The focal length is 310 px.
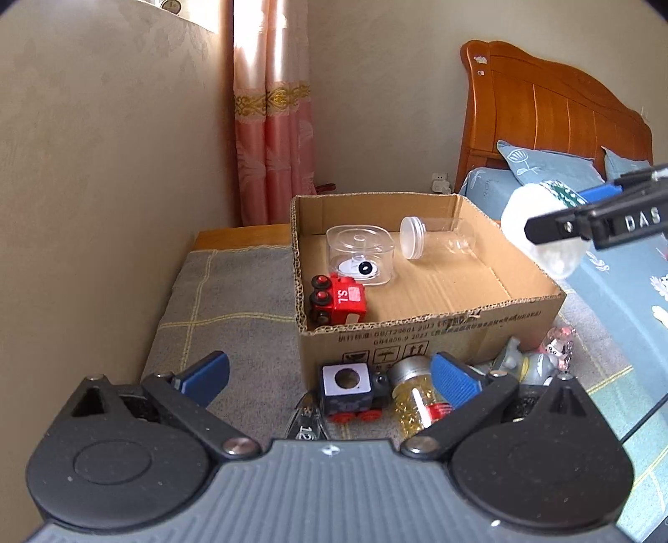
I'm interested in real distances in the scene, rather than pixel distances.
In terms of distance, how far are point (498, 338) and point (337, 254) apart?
178 millimetres

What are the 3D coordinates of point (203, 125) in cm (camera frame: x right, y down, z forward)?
(-23.0, -28.3, 48.1)

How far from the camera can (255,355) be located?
277mm

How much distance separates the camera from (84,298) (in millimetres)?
187

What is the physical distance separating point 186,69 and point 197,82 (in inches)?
2.38

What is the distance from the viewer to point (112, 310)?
227 mm

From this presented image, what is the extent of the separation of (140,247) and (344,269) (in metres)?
0.222

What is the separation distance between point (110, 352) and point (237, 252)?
0.232 m

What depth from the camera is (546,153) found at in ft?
3.626

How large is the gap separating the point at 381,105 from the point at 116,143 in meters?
1.253

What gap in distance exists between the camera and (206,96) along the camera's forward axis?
19.03 inches

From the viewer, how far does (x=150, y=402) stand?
0.079 m

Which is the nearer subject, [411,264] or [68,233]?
[68,233]

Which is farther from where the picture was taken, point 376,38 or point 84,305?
point 376,38

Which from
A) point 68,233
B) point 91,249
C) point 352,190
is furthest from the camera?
point 352,190

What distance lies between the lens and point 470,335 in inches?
9.27

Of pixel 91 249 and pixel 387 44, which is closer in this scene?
pixel 91 249

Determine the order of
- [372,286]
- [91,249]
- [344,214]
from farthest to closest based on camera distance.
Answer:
[344,214], [372,286], [91,249]

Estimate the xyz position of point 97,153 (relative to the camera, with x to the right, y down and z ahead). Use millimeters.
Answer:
(-198, -109, 193)

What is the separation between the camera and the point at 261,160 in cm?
66.8

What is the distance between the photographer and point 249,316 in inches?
12.41

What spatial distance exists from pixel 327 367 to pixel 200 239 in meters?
0.334

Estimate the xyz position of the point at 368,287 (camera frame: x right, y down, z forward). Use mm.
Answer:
(41, 7, 336)
